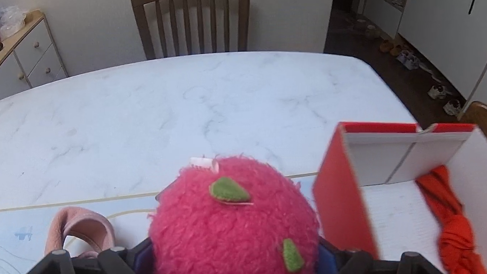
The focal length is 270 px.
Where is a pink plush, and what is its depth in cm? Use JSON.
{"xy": [218, 254], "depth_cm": 10.2}
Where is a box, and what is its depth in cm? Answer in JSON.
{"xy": [370, 163], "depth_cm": 25.3}
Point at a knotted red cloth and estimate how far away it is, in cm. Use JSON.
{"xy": [456, 265], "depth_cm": 20.3}
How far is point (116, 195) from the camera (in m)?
0.283
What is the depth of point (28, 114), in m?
0.373
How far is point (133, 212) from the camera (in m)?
0.271
